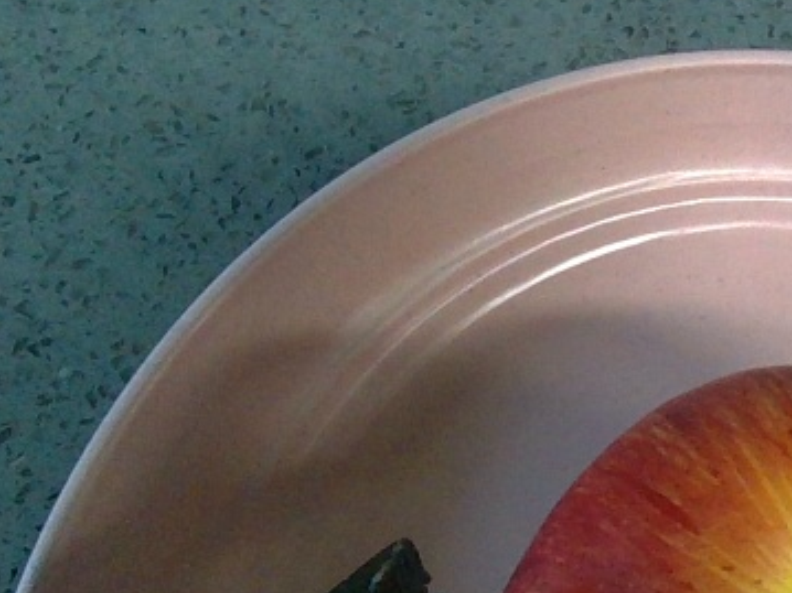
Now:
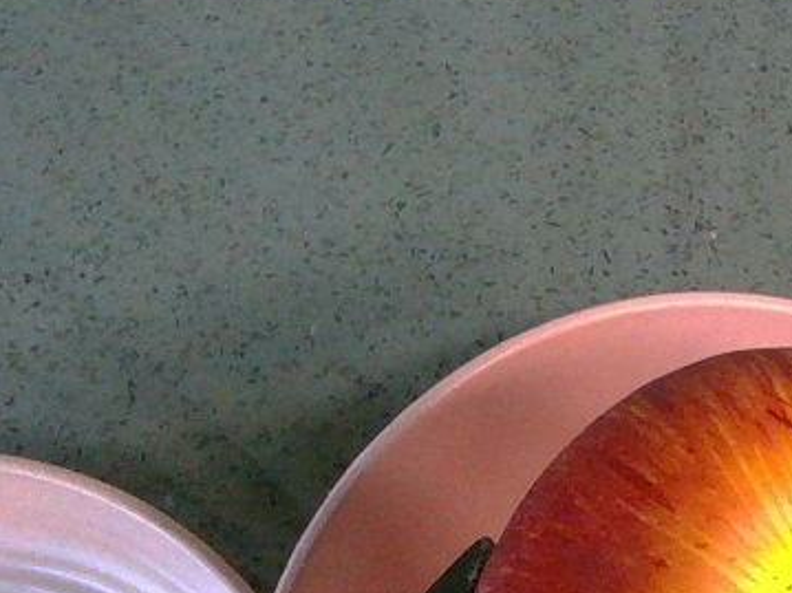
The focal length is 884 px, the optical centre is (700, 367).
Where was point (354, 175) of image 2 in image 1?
out of view
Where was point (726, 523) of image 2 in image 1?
moved
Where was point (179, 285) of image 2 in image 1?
out of view
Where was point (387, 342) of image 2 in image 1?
out of view
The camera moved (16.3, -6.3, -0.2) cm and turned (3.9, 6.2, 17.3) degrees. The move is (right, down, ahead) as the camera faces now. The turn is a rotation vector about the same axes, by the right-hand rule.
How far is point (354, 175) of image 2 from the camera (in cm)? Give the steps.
Same point in image 1: out of view, so can't triangulate
Depth by eye ≈ 23.5 cm
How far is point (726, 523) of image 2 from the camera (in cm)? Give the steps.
Same point in image 1: it moved, so can't triangulate
Depth by eye ≈ 7.2 cm
